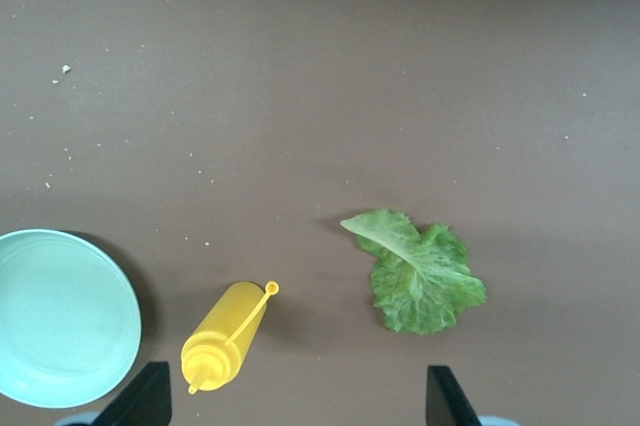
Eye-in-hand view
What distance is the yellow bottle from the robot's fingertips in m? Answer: 0.189
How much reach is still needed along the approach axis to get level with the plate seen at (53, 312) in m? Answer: 0.307
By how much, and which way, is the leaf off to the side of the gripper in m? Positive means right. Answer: 0.111
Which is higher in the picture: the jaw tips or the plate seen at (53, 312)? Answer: the plate seen at (53, 312)
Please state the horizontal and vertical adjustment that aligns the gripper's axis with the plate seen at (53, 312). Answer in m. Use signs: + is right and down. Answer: (-0.292, 0.083)
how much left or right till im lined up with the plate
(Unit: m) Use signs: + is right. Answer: -0.292
